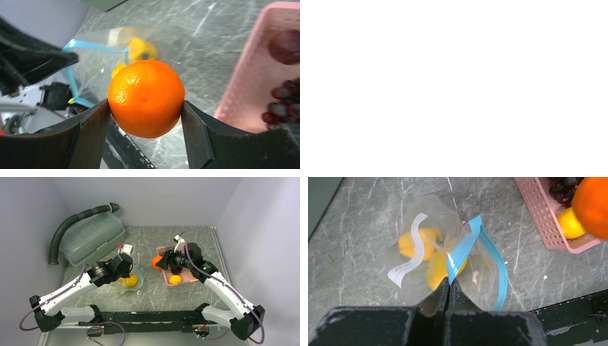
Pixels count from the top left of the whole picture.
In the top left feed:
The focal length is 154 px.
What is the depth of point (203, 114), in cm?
10.1
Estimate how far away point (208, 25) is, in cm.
38.3
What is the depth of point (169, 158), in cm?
37.5
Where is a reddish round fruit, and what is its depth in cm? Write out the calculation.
Location: (286, 46)
Edge pixels: (283, 31), (283, 63)
Size in pixels = 63 - 31 = 32 px
Real size ≈ 5.6 cm
Distance = focal length * real size / size in pixels = 154 * 5.6 / 32 = 26.9 cm
